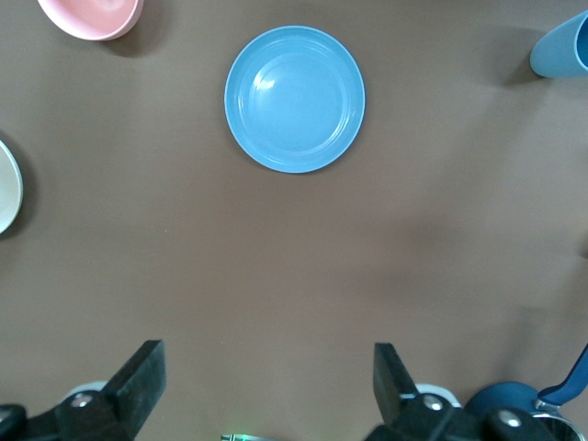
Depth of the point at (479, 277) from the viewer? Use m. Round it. 0.59 m.
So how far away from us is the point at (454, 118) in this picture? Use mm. 527 mm.
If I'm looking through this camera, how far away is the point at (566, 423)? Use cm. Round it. 56 cm.
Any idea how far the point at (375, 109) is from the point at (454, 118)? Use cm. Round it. 12 cm.
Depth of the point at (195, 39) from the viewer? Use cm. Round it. 51 cm.
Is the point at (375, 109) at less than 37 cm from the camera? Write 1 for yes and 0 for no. 0
